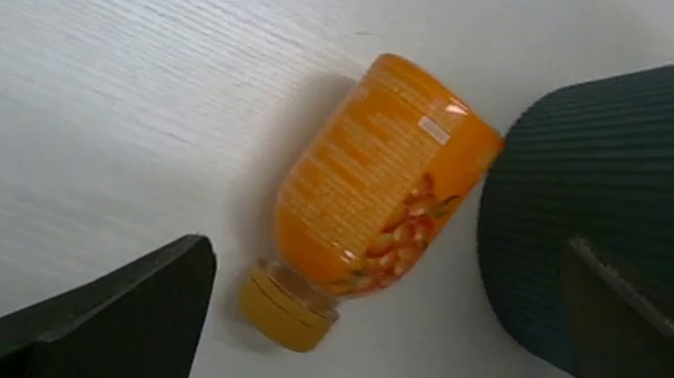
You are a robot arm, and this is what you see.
How wide is the orange bottle, so I know how far to open the claw? Round it.
Answer:
2 inches.
From the camera, how far is the orange bottle?
[a] 9 inches
[b] 14 inches
[c] 5 inches
Answer:
a
What is the longest measurement of the orange bottle?
[a] 3 inches
[b] 5 inches
Answer:
b
